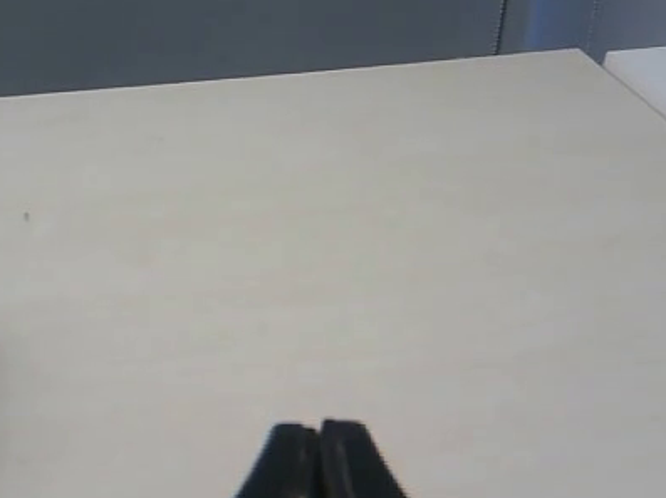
Say the depth of point (504, 160). Roughly is fine.
=> Estimated at 55 cm.
what is distance of point (0, 242) to the camera
Roughly is fine.
=> I'd estimate 47 cm.
Compute the depth of point (554, 168) in camera coordinates. Roughly is fine.
=> Depth: 54 cm.
Depth to point (287, 54), please. Roughly is fine.
=> Approximately 92 cm.
